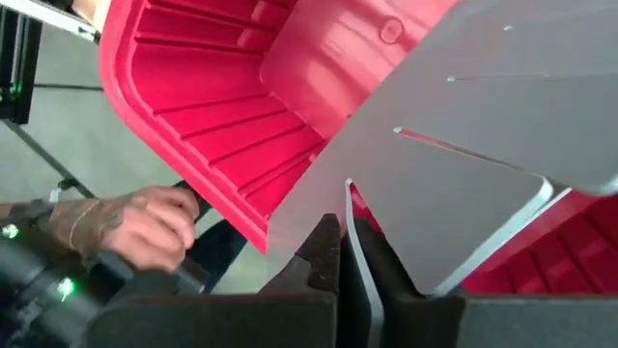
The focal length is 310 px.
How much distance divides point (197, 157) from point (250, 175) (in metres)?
0.042

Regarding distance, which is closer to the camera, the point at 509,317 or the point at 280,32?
the point at 509,317

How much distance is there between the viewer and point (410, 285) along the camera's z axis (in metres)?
0.062

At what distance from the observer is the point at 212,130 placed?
0.260 m

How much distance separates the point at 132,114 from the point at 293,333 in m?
0.238

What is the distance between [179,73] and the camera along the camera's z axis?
0.875 ft

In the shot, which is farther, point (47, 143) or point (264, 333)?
point (47, 143)

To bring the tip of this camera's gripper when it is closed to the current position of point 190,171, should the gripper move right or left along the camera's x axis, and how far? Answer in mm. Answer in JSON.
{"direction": "left", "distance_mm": 98}

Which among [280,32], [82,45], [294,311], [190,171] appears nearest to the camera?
[294,311]

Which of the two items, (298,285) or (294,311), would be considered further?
(298,285)

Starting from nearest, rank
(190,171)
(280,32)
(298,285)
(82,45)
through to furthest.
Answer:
(298,285), (190,171), (280,32), (82,45)

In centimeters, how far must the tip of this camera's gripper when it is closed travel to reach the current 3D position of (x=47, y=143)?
238.6

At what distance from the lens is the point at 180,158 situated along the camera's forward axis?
22.7 centimetres

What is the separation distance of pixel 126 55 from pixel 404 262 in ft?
0.804

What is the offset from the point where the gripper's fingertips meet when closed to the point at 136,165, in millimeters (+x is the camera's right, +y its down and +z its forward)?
(-953, -70, 1574)

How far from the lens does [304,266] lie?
0.070 metres

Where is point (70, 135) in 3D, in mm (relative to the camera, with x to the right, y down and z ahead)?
(-1388, -226, 1788)

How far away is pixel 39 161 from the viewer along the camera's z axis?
1940 mm

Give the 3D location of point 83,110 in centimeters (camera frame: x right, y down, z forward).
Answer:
(-123.8, -35.0, 168.9)

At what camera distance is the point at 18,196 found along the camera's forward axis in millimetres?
2121

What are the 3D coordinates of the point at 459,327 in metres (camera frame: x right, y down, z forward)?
(0.018, 0.018, 0.038)

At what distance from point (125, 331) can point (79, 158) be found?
2227 millimetres

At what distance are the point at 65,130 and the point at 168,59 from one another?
2.015 metres

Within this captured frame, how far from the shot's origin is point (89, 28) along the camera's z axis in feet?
1.680

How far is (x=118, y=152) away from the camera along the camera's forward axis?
170.1cm

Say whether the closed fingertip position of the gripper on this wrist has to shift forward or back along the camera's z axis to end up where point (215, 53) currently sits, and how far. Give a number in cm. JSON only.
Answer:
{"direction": "forward", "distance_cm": 18.5}
